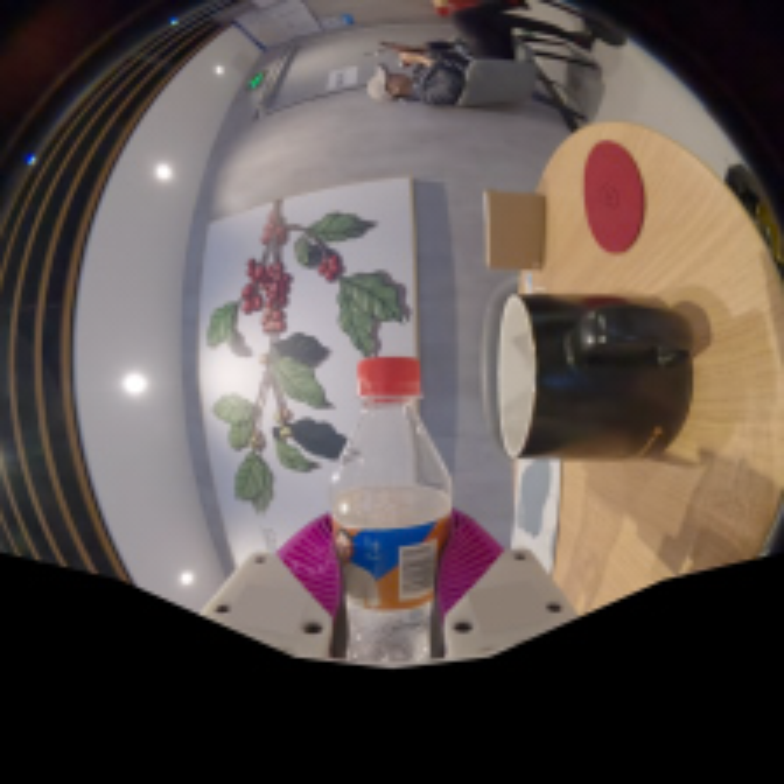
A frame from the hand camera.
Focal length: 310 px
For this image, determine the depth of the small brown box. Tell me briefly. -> Roughly 0.313m from the viewpoint.
